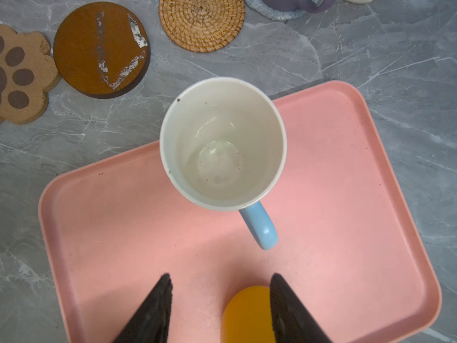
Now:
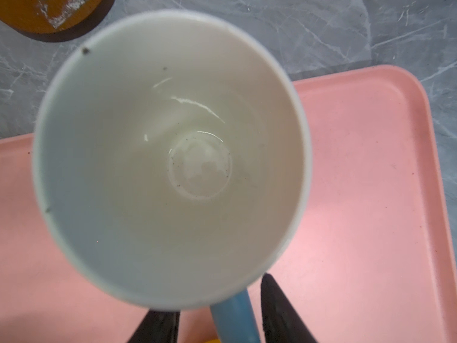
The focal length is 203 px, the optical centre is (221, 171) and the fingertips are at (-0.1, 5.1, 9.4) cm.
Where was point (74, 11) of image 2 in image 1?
[125, 77]
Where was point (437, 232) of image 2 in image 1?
[390, 185]
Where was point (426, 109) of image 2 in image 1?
[364, 105]
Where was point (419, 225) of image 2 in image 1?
[378, 183]
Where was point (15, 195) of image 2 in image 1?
[92, 205]
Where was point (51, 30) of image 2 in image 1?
[111, 91]
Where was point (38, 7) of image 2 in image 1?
[102, 78]
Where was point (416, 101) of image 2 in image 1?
[357, 100]
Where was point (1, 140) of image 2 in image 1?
[81, 167]
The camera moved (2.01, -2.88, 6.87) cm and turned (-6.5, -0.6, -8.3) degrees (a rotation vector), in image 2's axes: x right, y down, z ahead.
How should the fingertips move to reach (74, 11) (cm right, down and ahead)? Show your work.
Match in image 1: (125, 77)
Lens distortion: small
Without the rotation = (125, 77) rotated by (6.5, 0.6, 8.3) degrees = (138, 34)
Disparity in x = 138 − 74 = 64 px
Pixels from centre = 138 − 221 = -83 px
Depth = (focal length × move right − pixels from centre × move ahead) / disparity = (203 × 2.01 − (-83) × 6.87) / 64 = (408.03 − (-570.21)) / 64 = 978.24 / 64 = 15.3 cm
Right of the camera ≈ -11.2 cm
Down from the camera ≈ -11.3 cm
From the fingertips = (right, down, depth) − fingertips = (-11.2, -11.3, 15.3) − (-0.1, 5.1, 9.4) = (-11.1, -16.4, 5.9) cm
Between the fingers? no
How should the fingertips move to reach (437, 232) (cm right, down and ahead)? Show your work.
Match in image 1: (390, 185)
Lens distortion: small
Without the rotation = (390, 185) rotated by (6.5, 0.6, 8.3) degrees = (390, 186)
Disparity in x = 390 − 437 = -47 px
Pixels from centre = 390 − 221 = 169 px
Depth = (focal length × move right − pixels from centre × move ahead) / disparity = (203 × 2.01 − 169 × 6.87) / (-47) = (408.03 − 1161.03) / (-47) = -753 / (-47) = 16.0 cm
Right of the camera ≈ 17.1 cm
Down from the camera ≈ 4.6 cm
From the fingertips = (right, down, depth) − fingertips = (17.1, 4.6, 16.0) − (-0.1, 5.1, 9.4) = (17.2, -0.5, 6.6) cm
Between the fingers? no
